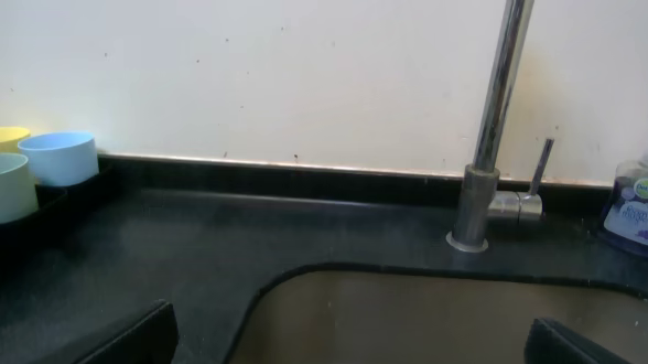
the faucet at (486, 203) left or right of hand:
right
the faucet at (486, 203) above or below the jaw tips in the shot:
above
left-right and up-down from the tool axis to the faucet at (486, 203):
right: 14.3 centimetres, then down: 11.2 centimetres
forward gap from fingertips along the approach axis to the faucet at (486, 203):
27.9 centimetres
